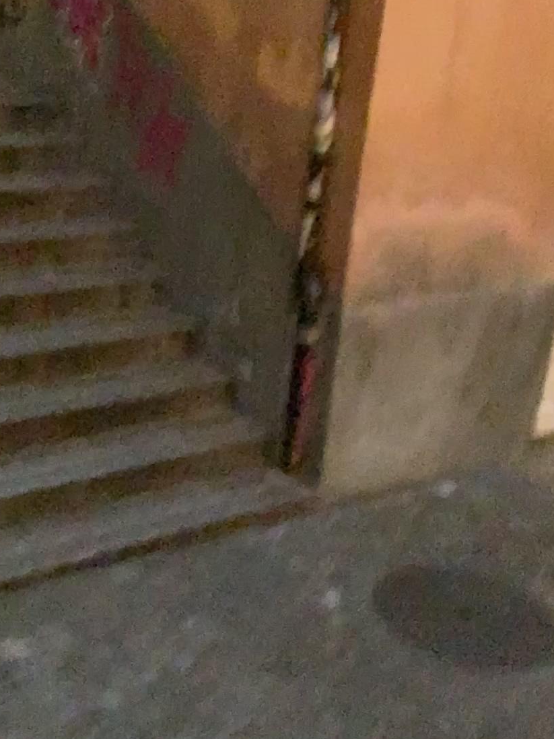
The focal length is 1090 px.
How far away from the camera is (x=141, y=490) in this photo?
14.9ft

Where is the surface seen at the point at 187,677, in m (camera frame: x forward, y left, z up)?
(3.58, 0.29, -1.01)

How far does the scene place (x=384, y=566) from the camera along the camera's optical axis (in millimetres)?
4388

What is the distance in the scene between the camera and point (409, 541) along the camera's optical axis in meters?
4.61

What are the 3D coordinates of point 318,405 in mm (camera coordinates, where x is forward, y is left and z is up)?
(4859, -184, -157)

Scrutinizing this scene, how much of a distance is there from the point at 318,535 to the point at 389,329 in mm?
980

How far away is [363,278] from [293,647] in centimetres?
165

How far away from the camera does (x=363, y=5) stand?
4.18 meters

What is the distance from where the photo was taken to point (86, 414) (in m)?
4.79

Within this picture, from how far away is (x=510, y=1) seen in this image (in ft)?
15.4

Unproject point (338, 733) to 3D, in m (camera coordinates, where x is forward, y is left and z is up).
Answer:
(3.42, -0.19, -1.13)

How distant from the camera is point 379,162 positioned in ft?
14.7

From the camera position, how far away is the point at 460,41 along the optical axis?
179 inches

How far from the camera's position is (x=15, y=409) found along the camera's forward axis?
4.49 meters
